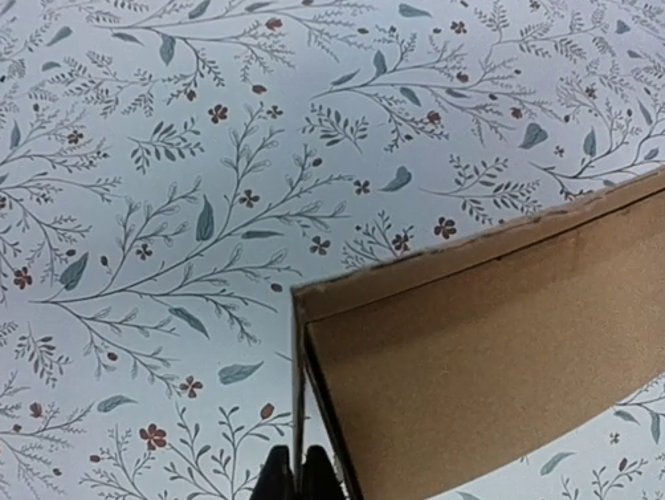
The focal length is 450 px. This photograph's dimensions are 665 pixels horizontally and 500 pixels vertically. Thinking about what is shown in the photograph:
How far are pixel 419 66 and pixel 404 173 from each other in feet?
0.342

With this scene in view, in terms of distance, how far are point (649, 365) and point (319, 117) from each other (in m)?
0.287

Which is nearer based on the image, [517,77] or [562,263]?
[562,263]

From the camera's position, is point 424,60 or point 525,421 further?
point 424,60

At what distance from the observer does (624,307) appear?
0.126 m

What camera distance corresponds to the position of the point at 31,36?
1.182ft

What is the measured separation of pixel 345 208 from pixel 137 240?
0.510 feet

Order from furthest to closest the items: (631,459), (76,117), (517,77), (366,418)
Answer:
(517,77) → (76,117) → (631,459) → (366,418)

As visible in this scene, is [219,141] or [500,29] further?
[500,29]

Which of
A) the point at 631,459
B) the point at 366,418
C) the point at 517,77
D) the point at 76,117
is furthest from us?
the point at 517,77

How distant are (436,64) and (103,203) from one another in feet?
0.985

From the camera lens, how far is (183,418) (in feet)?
0.926

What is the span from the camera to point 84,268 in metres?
0.304

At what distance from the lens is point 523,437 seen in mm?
118

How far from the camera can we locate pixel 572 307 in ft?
0.407

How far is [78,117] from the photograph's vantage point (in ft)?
1.105

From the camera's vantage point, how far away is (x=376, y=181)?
333 millimetres

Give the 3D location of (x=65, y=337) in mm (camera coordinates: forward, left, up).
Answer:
(290, 196, -67)

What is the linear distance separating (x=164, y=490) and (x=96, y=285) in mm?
156

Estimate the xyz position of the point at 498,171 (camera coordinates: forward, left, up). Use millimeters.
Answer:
(341, -133, 61)

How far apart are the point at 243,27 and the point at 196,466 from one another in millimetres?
360

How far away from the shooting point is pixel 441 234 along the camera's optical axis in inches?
12.80

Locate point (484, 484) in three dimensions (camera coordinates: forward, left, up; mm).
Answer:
(280, -109, -165)
